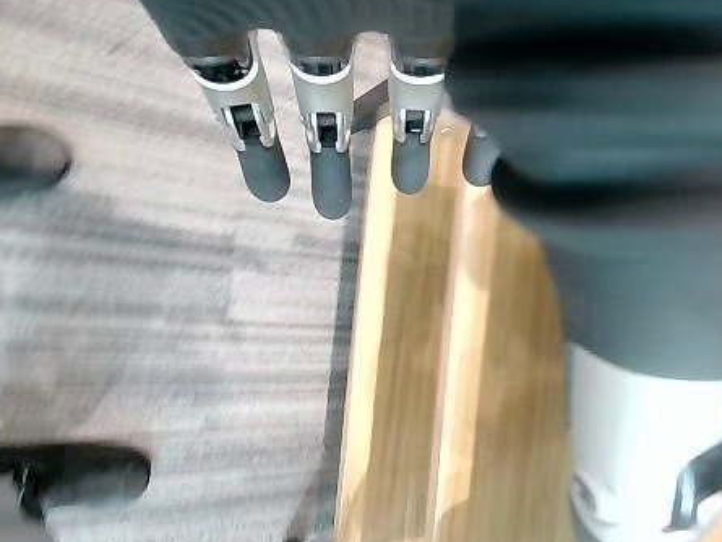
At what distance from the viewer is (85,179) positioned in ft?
1.64

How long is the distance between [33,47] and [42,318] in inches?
10.32

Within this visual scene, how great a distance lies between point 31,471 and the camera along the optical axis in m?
0.47

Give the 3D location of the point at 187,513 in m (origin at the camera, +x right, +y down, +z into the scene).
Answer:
(-0.196, 0.274, 0.551)

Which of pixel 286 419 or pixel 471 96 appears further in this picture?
pixel 286 419

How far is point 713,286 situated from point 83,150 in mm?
558

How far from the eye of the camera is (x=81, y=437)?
0.50 m

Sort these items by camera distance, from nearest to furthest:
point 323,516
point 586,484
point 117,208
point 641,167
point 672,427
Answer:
1. point 641,167
2. point 672,427
3. point 586,484
4. point 117,208
5. point 323,516

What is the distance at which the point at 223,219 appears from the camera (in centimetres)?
55.6

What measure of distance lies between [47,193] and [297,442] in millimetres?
387

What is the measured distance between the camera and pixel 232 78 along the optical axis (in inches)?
4.30

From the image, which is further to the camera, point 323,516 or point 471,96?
point 323,516

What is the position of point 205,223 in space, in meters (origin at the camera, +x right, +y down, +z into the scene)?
(-0.174, -0.054, 0.548)

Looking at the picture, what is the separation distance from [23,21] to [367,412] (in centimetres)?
51.5

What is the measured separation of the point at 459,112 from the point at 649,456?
7.3cm

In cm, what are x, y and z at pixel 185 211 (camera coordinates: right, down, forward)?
(-19.2, -6.5, 53.9)

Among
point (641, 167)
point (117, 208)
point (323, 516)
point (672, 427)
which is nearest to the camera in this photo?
point (641, 167)

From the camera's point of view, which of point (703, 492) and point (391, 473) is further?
point (391, 473)

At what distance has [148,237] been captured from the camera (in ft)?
1.72

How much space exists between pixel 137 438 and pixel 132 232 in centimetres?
22.1

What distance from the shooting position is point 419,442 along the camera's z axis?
21.61 inches

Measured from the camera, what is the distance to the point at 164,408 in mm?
537

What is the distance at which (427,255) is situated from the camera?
21.68 inches
